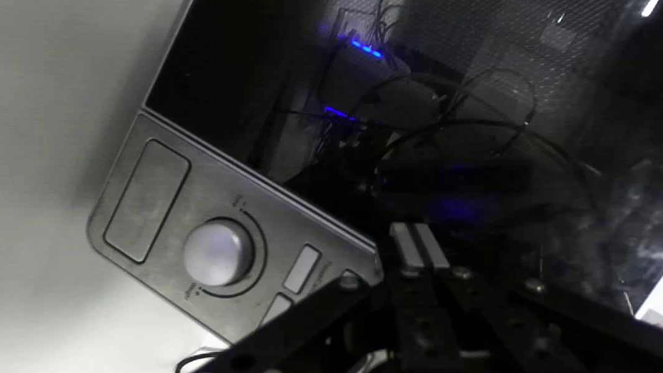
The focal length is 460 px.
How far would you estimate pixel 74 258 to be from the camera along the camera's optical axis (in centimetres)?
28.0

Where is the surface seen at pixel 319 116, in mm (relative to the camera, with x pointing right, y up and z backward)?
(-5, 32, -208)

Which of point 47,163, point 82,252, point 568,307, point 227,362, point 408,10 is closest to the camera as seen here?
point 227,362

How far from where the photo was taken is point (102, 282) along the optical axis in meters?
0.324

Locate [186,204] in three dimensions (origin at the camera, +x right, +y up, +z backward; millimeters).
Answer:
(-72, -9, -226)

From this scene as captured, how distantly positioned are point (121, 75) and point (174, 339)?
39.2cm

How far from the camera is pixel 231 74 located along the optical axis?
0.718 ft

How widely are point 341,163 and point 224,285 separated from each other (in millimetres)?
79

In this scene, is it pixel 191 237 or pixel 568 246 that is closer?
pixel 568 246

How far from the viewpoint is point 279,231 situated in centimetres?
21.4

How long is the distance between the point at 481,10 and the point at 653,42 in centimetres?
6.4

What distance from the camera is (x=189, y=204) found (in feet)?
0.741

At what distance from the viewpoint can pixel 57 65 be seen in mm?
200

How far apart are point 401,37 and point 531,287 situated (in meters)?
0.120

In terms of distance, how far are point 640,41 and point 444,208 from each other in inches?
3.76

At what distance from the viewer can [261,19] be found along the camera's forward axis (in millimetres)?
214

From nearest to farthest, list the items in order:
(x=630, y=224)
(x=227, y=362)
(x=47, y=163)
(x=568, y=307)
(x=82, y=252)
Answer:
(x=227, y=362)
(x=568, y=307)
(x=630, y=224)
(x=47, y=163)
(x=82, y=252)

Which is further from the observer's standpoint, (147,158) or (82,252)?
(82,252)

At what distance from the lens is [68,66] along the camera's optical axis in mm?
206

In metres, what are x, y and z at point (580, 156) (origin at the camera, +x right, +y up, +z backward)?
(0.098, 0.012, -0.180)

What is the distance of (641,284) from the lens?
0.572ft

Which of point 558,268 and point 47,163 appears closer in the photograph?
point 558,268
